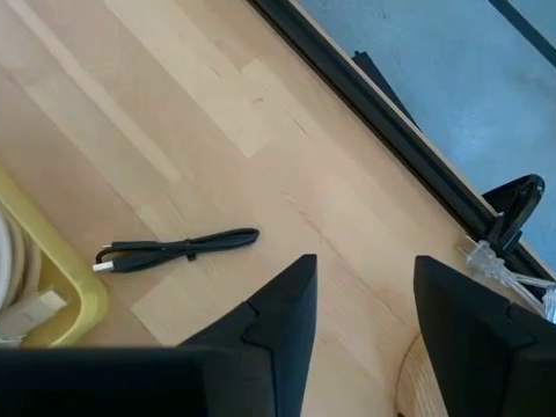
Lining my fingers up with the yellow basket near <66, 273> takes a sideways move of 16.1 cm left.
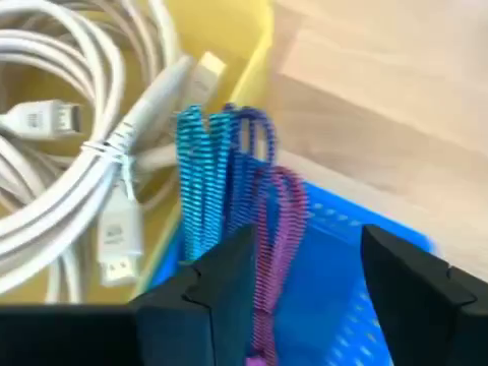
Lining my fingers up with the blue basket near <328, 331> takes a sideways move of 1.7 cm right.
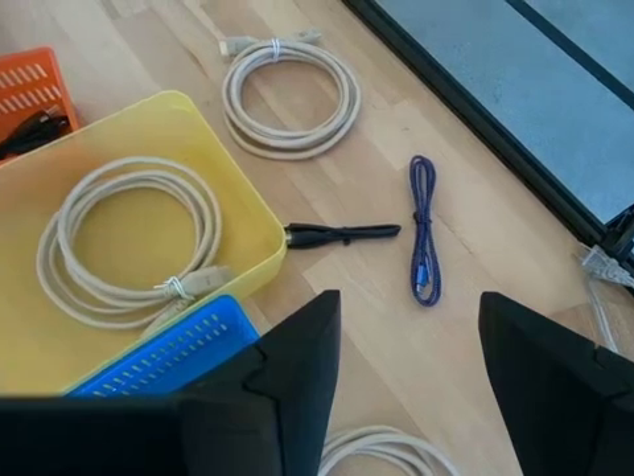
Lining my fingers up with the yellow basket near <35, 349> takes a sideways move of 28.5 cm left.
